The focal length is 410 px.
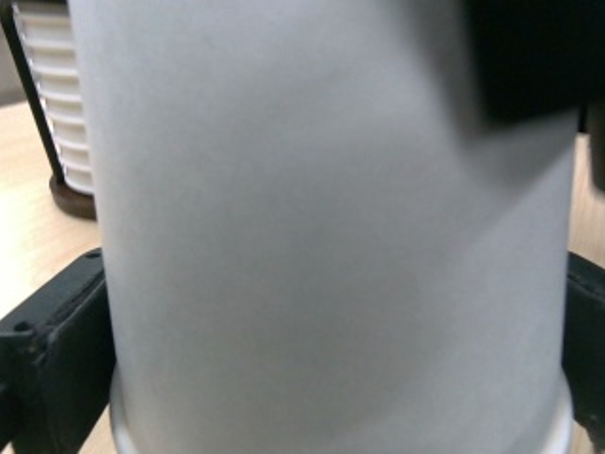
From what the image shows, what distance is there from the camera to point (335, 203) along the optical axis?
46 millimetres

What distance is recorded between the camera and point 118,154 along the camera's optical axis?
0.052 metres

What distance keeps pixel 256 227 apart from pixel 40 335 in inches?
1.58

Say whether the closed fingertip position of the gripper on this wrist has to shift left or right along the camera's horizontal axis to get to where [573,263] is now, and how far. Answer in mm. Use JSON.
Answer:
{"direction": "right", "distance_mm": 45}

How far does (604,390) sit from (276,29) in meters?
0.075

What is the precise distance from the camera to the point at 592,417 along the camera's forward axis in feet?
0.233

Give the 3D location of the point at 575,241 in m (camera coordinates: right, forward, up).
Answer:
(0.173, 0.265, -0.009)

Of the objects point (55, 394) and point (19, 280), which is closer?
point (55, 394)

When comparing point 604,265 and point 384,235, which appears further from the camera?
point 604,265

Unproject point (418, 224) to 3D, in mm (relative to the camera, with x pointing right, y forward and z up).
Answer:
(13, 48, 0)

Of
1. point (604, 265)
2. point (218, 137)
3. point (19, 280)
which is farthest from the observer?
point (604, 265)

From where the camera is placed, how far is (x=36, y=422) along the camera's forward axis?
0.062 meters

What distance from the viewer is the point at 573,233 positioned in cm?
27.2

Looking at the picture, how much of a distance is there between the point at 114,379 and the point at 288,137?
5.9 cm

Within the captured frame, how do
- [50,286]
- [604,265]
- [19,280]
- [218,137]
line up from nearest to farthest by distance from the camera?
[218,137], [50,286], [19,280], [604,265]

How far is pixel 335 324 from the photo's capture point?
0.164 feet

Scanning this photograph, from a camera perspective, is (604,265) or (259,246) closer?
(259,246)

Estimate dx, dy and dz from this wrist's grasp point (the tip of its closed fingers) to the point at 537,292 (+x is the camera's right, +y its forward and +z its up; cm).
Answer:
(2.7, -5.6, -0.2)

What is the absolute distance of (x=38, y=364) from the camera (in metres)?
0.059

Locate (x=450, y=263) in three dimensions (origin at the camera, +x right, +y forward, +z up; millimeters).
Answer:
(18, 51, -4)

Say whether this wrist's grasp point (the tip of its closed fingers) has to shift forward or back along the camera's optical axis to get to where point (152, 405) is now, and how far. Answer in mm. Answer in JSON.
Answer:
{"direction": "back", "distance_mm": 52}

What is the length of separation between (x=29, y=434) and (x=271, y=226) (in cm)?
5.3

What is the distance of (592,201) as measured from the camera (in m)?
0.310

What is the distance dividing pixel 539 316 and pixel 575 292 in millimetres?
19

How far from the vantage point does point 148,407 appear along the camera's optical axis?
6.3cm

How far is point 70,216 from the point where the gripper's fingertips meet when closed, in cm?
22.3

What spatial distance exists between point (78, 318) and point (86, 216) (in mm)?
224
